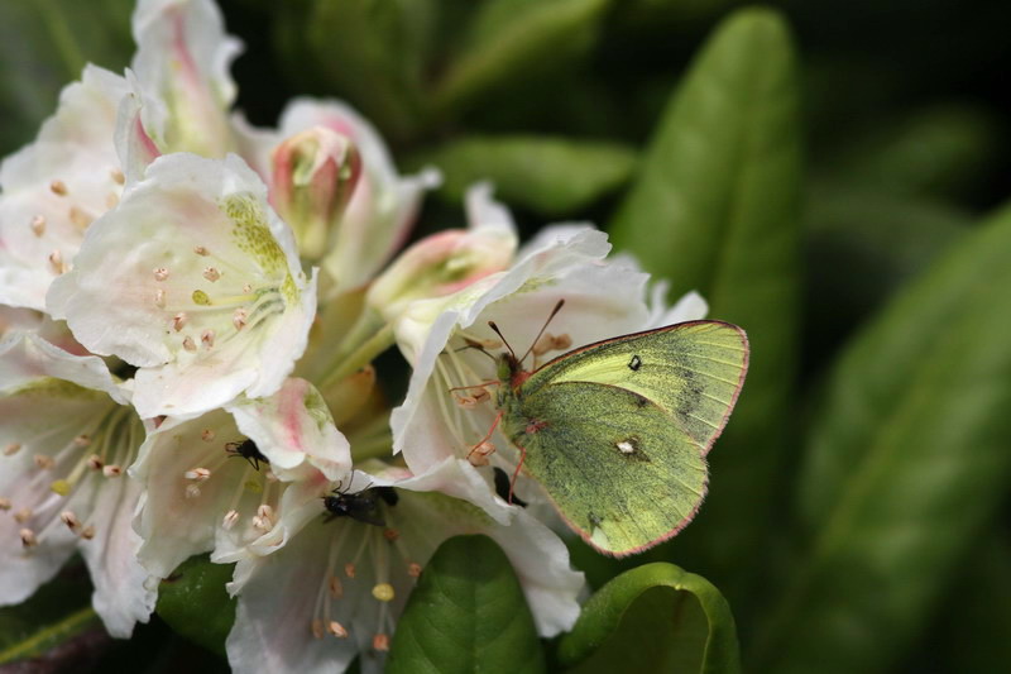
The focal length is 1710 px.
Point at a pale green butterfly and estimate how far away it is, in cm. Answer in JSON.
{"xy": [624, 426], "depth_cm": 17.4}
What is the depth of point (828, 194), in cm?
27.8
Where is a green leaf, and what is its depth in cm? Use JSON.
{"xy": [732, 257], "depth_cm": 22.2}
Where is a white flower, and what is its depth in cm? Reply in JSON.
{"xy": [520, 319], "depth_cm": 18.2}
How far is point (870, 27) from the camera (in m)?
0.281
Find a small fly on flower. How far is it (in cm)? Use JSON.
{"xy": [359, 503], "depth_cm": 17.1}
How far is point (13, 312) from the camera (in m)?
0.178
